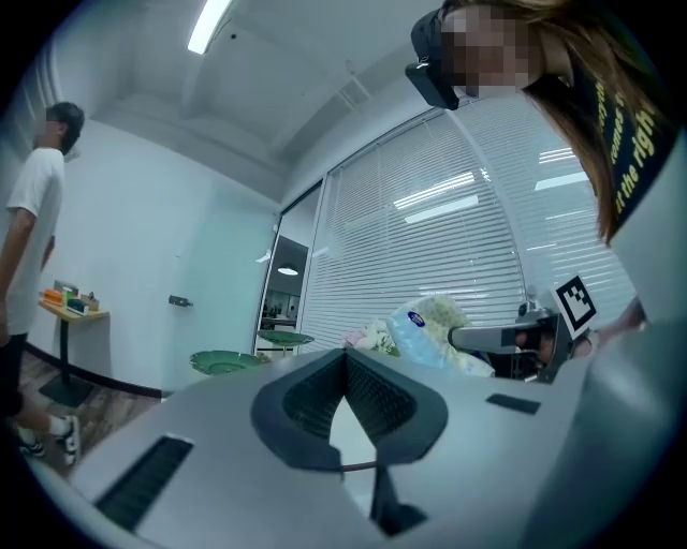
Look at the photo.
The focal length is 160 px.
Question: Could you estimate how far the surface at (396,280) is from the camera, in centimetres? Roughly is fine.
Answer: 68 centimetres

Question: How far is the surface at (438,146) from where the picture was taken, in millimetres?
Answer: 693 millimetres

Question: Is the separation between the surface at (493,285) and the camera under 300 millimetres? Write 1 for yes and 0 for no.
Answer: 0

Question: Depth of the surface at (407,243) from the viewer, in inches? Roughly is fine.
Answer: 27 inches

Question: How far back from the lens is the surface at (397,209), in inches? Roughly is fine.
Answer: 31 inches

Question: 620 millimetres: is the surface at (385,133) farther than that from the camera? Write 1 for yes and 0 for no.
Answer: 1

